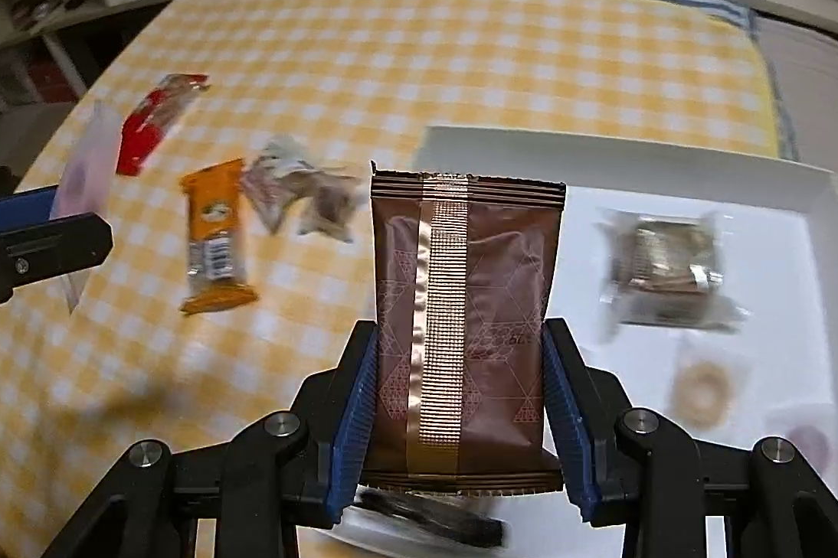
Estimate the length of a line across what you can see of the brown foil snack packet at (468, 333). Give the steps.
True size ≈ 3.7 cm
Opposite edges: (379, 331), (539, 336)
Apparent size = √((539 − 379)² + (336 − 331)²) = 160 px
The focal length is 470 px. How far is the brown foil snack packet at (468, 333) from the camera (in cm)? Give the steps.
Depth = focal length × true size ÷ apparent size = 470 × 3.7 ÷ 160 = 10.9 cm
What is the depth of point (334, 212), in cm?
32.0
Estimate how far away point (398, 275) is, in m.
0.11
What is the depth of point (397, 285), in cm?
10.6
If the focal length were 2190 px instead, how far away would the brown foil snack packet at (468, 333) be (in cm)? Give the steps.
Depth = focal length × true size ÷ apparent size = 2190 × 3.7 ÷ 160 = 50.6 cm
